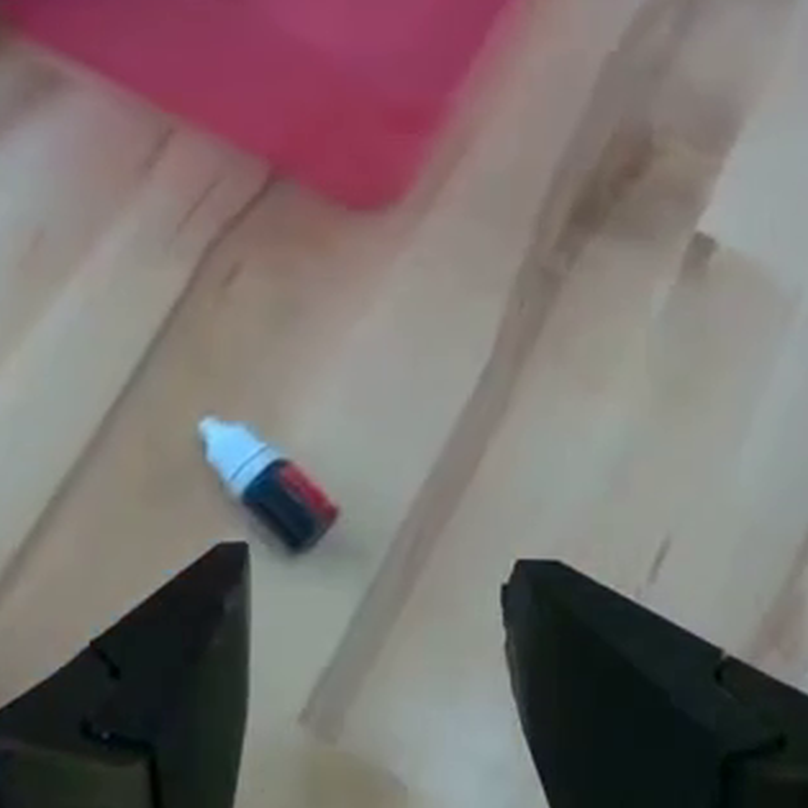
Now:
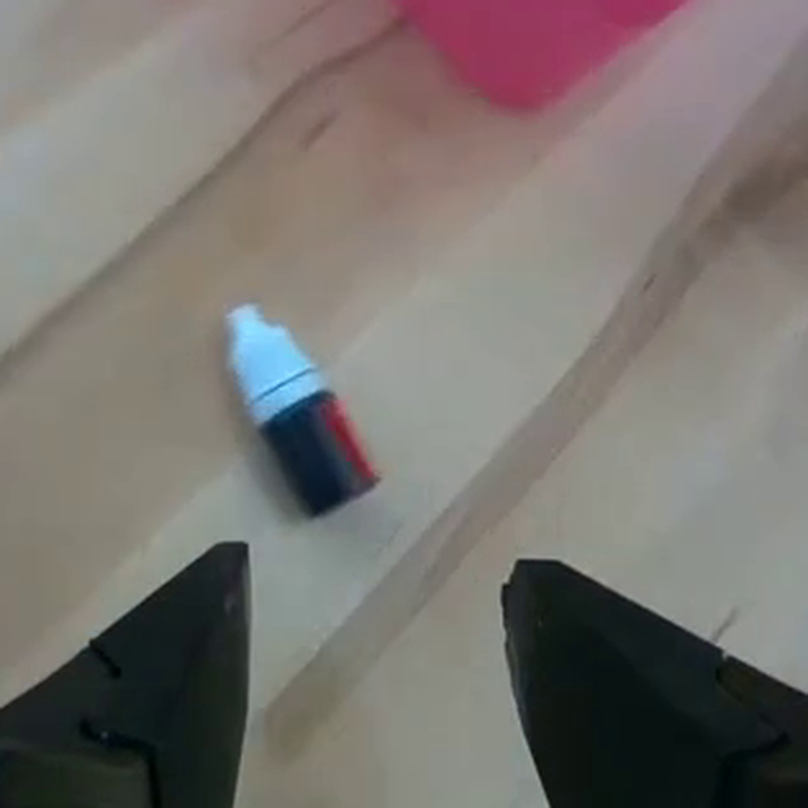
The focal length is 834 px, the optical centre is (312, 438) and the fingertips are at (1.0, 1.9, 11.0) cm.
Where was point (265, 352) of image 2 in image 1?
[229, 444]
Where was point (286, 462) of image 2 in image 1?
[265, 517]
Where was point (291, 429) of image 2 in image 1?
[262, 492]
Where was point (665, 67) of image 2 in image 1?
[495, 131]
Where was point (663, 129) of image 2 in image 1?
[501, 184]
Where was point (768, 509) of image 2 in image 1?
[672, 454]
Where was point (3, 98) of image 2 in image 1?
[5, 322]
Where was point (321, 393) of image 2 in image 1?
[278, 461]
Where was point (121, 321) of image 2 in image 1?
[126, 453]
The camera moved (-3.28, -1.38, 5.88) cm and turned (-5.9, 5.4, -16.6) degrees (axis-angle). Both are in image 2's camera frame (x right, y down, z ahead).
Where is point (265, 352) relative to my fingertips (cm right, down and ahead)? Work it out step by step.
In image 1: (229, 444)
Lens distortion: small
With the camera's turn undone = (229, 444) rotated by (5.9, -5.4, 16.6) degrees = (163, 323)
Disparity in x = 163 - 265 = -102 px
Pixels from centre = 163 - 312 = -149 px
Depth = (focal length * move right - pixels from centre * move ahead) / disparity = (834 * (-3.28) - (-149) * 5.88) / (-102) = (-2735.52 - (-876.12)) / (-102) = -1859.4 / (-102) = 18.2 cm
Right of the camera = (x - centre x) * depth / focal length = (265 - 312) * 18.2 / 834 = -1.0 cm
Down from the camera = (y - centre y) * depth / focal length = (352 - 438) * 18.2 / 834 = -1.9 cm
Offset = (right, down, depth) - fingertips = (-1.0, -1.9, 18.2) - (1.0, 1.9, 11.0) = (-2.0, -3.8, 7.2) cm
Between the fingers? no
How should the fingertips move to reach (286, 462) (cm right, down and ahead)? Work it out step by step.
In image 1: (265, 517)
Lens distortion: small
With the camera's turn undone = (265, 517) rotated by (5.9, -5.4, 16.6) degrees = (178, 404)
Disparity in x = 178 - 286 = -108 px
Pixels from centre = 178 - 312 = -134 px
Depth = (focal length * move right - pixels from centre * move ahead) / disparity = (834 * (-3.28) - (-134) * 5.88) / (-108) = (-2735.52 - (-787.92)) / (-108) = -1947.6 / (-108) = 18.0 cm
Right of the camera = (x - centre x) * depth / focal length = (286 - 312) * 18.0 / 834 = -0.6 cm
Down from the camera = (y - centre y) * depth / focal length = (462 - 438) * 18.0 / 834 = 0.5 cm
Offset = (right, down, depth) - fingertips = (-0.6, 0.5, 18.0) - (1.0, 1.9, 11.0) = (-1.6, -1.4, 7.0) cm
Between the fingers? no
